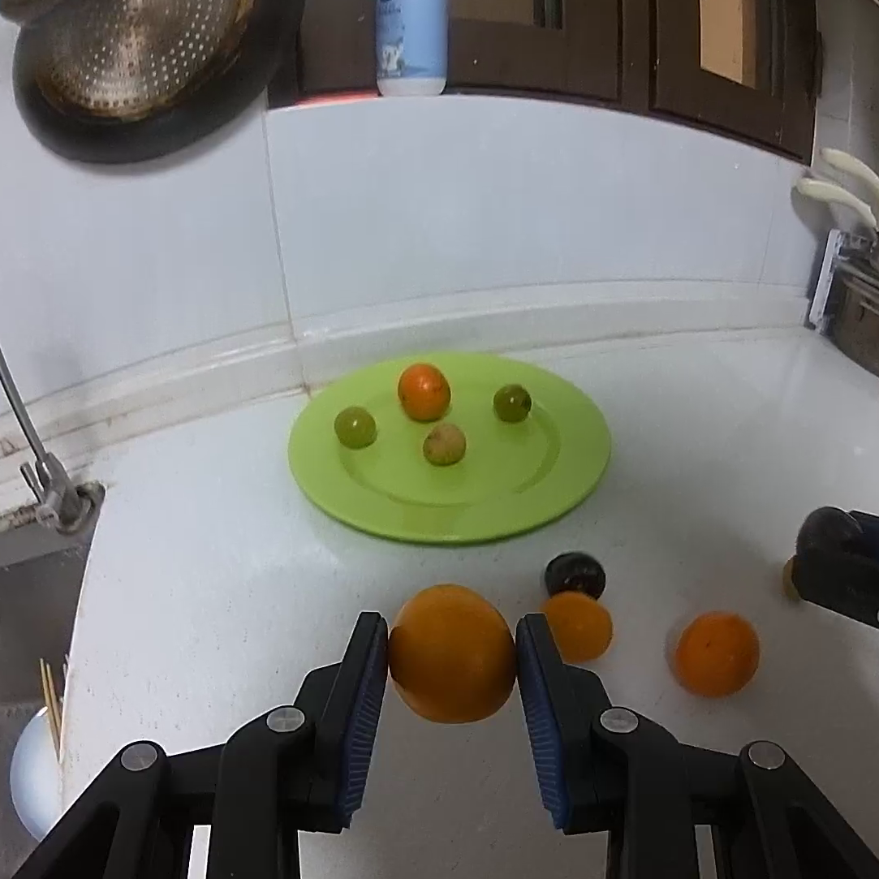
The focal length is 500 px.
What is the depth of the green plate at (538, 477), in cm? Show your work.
True size ≈ 21.6 cm
Edge pixels: (286, 448), (611, 448)
Apparent size = 611 − 286 = 325 px
Depth = focal length × true size ÷ apparent size = 500 × 21.6 ÷ 325 = 33.2 cm
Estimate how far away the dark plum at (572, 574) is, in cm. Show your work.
True size ≈ 3.1 cm
Edge pixels: (544, 573), (606, 576)
Apparent size = √((606 − 544)² + (576 − 573)²) = 62 px
Depth = focal length × true size ÷ apparent size = 500 × 3.1 ÷ 62 = 25.0 cm
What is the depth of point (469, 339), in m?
0.45
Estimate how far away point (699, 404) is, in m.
0.40
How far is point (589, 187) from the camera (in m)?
0.40
